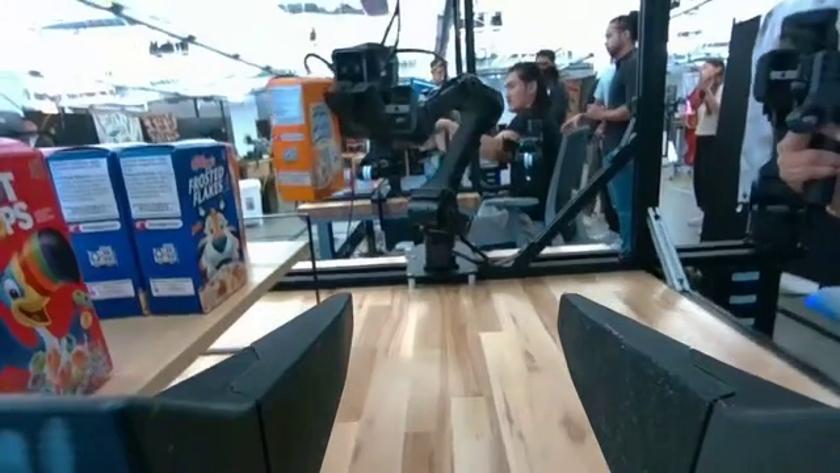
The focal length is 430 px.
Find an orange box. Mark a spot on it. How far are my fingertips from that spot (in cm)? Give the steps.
Where the fingertips would meet: pixel (462, 314), depth ~ 11.0 cm
Orange box: pixel (305, 124), depth ~ 41.8 cm
Forward = object depth - fingertip depth = 41.8 - 11.0 = 30.8 cm
Right of the fingertips ~ -12.6 cm
Down from the fingertips ~ -13.3 cm
Distance = sqrt(forward**2 + right**2 + down**2) = sqrt(30.8**2 + (-12.6)**2 + (-13.3)**2) = 35.8 cm
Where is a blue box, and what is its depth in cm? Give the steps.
Pixel: (181, 196)
Opposite edges: (171, 145), (206, 312)
Apparent span = sqrt((206 - 171)**2 + (312 - 145)**2) = 171 px
True span ~ 12.1 cm
Distance from the camera = focal length * true span / apparent span = 430 * 12.1 / 171 = 30.4 cm
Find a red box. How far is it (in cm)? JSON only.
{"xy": [54, 350], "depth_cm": 19.5}
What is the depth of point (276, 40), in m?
4.004
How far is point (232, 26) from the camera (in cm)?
394.0
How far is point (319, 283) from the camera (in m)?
0.789
